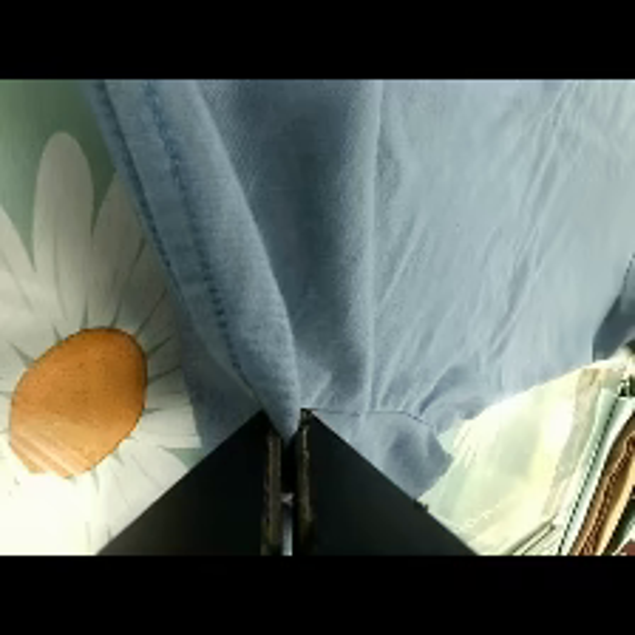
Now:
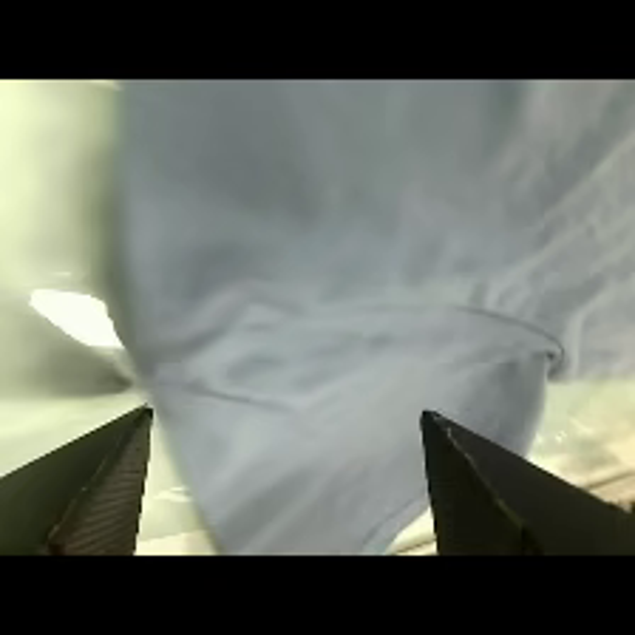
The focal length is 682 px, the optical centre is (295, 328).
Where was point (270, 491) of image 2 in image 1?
out of view
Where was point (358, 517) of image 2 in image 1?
out of view
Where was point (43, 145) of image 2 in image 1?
out of view
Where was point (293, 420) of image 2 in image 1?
out of view
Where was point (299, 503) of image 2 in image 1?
out of view
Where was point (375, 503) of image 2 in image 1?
out of view
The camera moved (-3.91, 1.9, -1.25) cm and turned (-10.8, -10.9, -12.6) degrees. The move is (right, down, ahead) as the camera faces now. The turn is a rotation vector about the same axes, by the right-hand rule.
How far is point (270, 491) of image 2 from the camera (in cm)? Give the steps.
Match in image 1: out of view, so can't triangulate
Depth by eye ~ 25.1 cm
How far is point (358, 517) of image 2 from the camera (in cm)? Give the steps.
Match in image 1: out of view, so can't triangulate
Depth by eye ~ 31.2 cm
